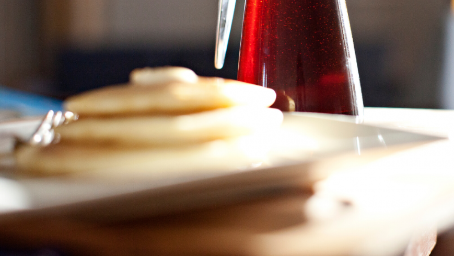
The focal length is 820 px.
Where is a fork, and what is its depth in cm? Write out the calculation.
Location: (48, 127)
Edges: (31, 145), (70, 111)
Size in pixels = √((70 − 31)² + (145 − 111)²) = 52 px
Actual size ≈ 3.1 cm
Depth = focal length × actual size / size in pixels = 820 × 3.1 / 52 = 48.9 cm
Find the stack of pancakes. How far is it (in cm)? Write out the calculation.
Location: (158, 128)
Edges: (18, 148), (279, 111)
Size in pixels = √((279 − 18)² + (148 − 111)²) = 264 px
Actual size ≈ 13.0 cm
Depth = focal length × actual size / size in pixels = 820 × 13.0 / 264 = 40.4 cm
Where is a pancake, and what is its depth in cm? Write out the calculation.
Location: (171, 126)
Edges: (59, 134), (282, 120)
Size in pixels = √((282 − 59)² + (134 − 120)²) = 223 px
Actual size ≈ 10.9 cm
Depth = focal length × actual size / size in pixels = 820 × 10.9 / 223 = 40.1 cm
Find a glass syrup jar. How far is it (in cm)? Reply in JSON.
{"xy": [292, 26], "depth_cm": 59.8}
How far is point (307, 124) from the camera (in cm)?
48.0
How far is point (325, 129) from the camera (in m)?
0.47
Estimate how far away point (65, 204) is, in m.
0.33
